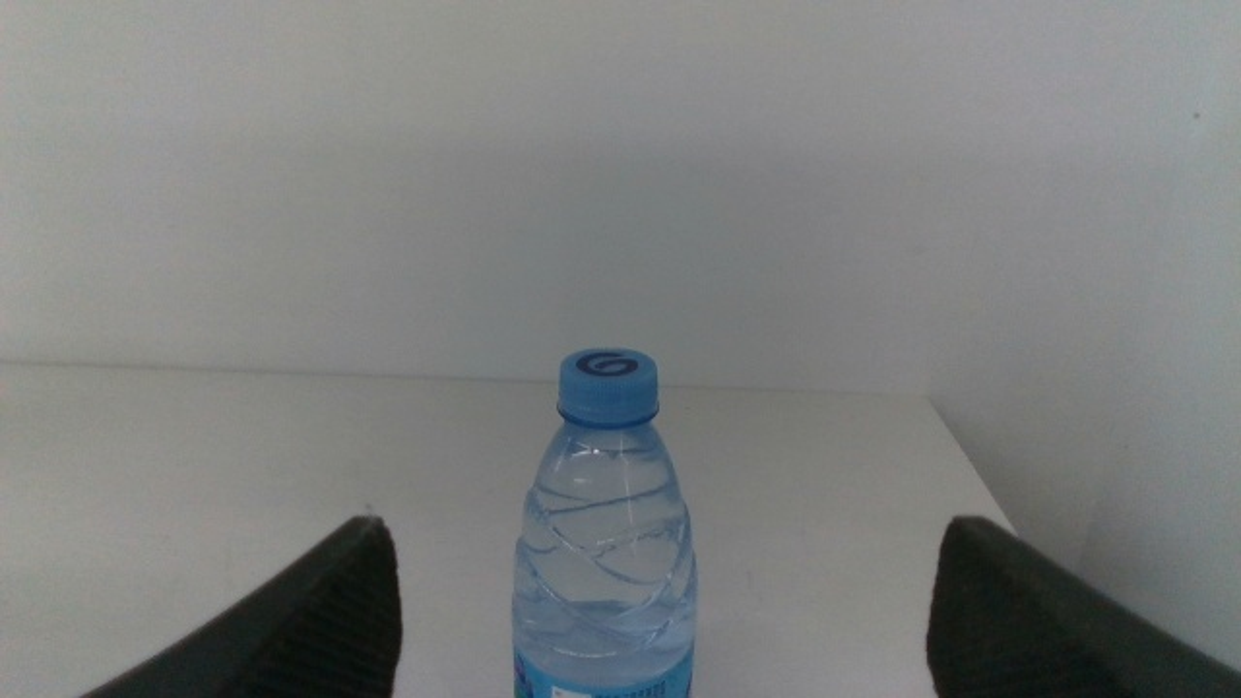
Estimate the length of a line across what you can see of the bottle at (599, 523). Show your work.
Physical size ≈ 5.3 cm
Opposite edges: (524, 523), (689, 523)
Apparent size = 689 − 524 = 165 px
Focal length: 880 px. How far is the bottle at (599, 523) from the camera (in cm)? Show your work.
Depth = focal length × physical size ÷ apparent size = 880 × 5.3 ÷ 165 = 28.3 cm
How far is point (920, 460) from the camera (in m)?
0.570
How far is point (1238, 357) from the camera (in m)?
0.519
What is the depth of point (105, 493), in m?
0.488
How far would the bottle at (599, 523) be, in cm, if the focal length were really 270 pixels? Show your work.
Depth = focal length × physical size ÷ apparent size = 270 × 5.3 ÷ 165 = 8.7 cm
